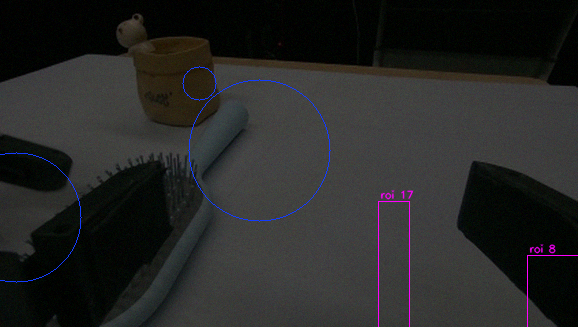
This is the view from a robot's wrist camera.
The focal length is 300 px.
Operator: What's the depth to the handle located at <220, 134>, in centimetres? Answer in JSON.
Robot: {"estimate_cm": 25.6}
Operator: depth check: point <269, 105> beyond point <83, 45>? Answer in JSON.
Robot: {"estimate": false}
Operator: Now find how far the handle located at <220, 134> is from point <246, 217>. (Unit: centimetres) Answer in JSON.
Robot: {"estimate_cm": 8.9}
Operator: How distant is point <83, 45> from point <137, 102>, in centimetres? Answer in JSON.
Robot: {"estimate_cm": 118.2}
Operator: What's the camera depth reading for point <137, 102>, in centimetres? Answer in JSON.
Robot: {"estimate_cm": 37.7}
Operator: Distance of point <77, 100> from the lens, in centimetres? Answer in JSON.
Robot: {"estimate_cm": 39.7}
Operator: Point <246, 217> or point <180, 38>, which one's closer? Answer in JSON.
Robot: {"estimate": "point <246, 217>"}
